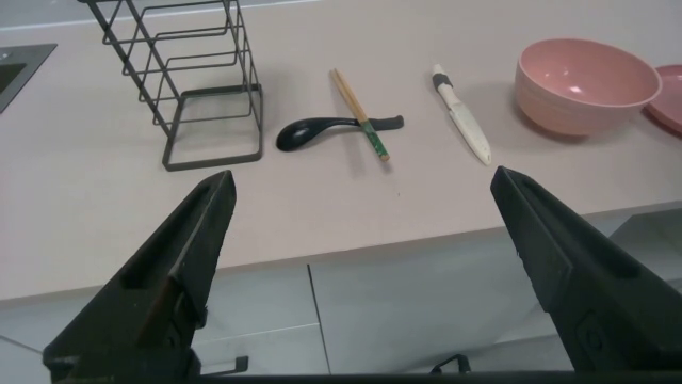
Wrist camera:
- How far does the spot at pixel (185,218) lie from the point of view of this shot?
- 9.8 centimeters
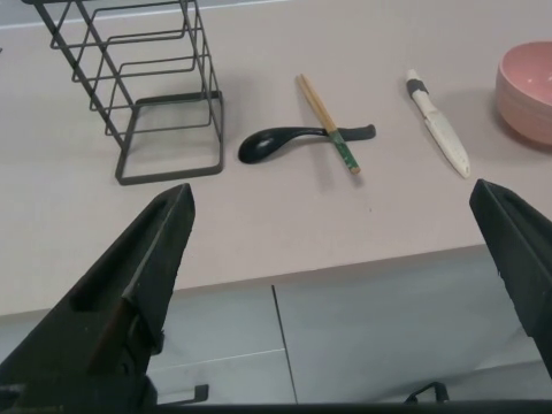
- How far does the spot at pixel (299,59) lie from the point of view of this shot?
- 56.8 centimeters
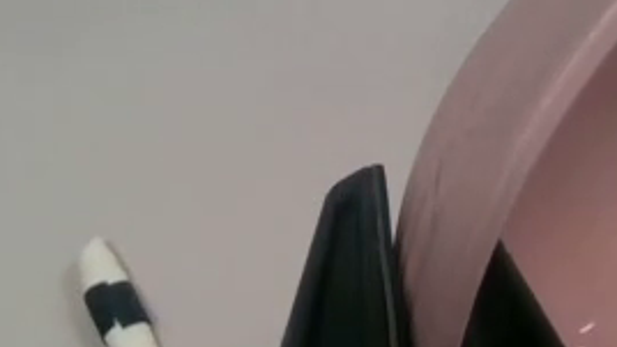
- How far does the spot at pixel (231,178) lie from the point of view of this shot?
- 41.9 centimeters
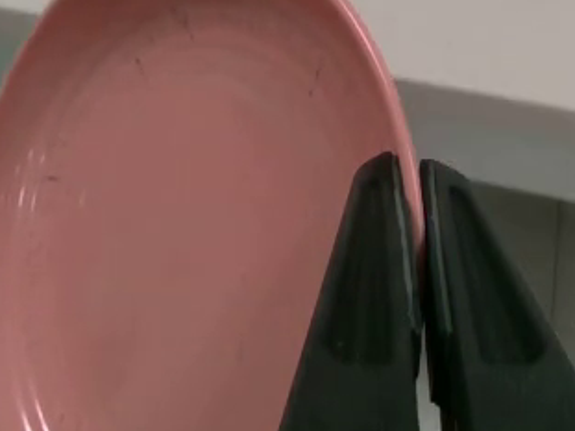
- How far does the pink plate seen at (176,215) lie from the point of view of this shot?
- 17.5 centimeters
